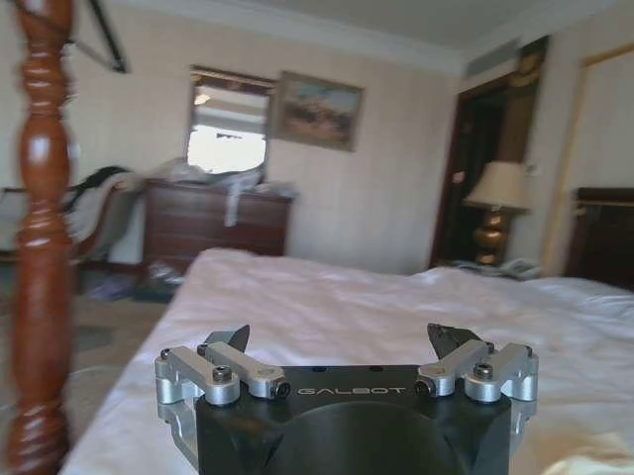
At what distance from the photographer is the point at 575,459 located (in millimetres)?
494

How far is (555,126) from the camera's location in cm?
260.8

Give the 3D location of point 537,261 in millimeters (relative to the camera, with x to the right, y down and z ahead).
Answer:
(1470, 126, 2616)

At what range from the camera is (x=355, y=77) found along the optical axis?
372.0 cm

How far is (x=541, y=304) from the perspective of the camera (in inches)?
55.90

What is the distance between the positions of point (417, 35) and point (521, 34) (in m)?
0.930

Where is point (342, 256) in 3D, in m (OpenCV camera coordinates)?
(0.234, 0.140, 3.959)

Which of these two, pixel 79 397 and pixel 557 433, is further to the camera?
pixel 79 397

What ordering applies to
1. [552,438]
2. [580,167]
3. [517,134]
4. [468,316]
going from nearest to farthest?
1. [552,438]
2. [468,316]
3. [580,167]
4. [517,134]

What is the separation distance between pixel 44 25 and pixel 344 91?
3.389 m

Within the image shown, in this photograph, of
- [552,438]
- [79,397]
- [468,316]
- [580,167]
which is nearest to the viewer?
[552,438]

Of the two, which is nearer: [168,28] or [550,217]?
[550,217]

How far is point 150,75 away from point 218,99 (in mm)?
611

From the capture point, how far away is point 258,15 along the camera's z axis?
3472 millimetres

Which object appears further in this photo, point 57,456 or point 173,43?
point 173,43

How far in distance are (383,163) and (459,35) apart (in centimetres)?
130.8

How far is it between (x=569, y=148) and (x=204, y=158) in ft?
9.290

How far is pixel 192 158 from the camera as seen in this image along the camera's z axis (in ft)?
11.475

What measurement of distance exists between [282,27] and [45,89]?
3.401m

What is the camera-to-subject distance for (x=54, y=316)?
65.9 centimetres

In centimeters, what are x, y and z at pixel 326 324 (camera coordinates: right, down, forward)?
(1.9, 21.1, 101.8)

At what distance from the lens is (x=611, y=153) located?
7.141ft

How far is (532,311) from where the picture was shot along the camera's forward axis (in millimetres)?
1287
